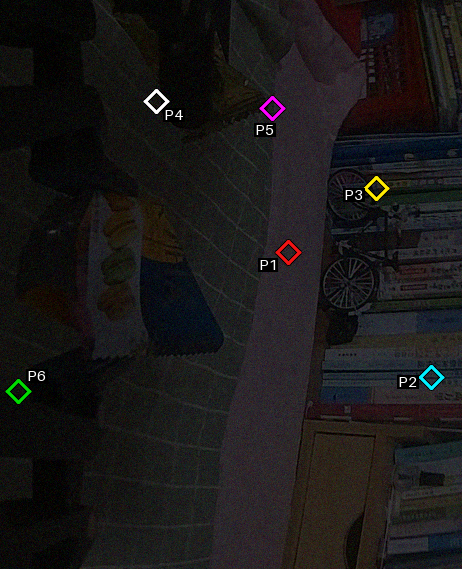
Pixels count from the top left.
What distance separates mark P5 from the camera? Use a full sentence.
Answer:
Looking through the camera, mark P5 is about 0.474 m away.
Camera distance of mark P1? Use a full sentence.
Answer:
Looking through the camera, mark P1 is about 0.498 m away.
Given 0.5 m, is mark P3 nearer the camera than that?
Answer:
no
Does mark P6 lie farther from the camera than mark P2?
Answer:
no
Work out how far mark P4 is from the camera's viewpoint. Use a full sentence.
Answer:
The z-distance from the camera to mark P4 is 0.327 m.
